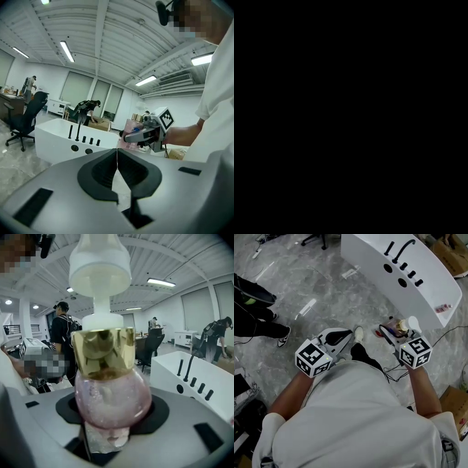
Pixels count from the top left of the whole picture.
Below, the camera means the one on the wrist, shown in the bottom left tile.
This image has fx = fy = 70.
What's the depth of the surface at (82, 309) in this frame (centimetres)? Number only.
371.5
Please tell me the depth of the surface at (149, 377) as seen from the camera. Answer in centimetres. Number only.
149.6
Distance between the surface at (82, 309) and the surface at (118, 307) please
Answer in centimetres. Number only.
248.8
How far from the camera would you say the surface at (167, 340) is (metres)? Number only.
3.851
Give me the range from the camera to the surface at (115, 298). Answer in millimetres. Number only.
3180
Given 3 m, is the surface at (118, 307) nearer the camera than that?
No.
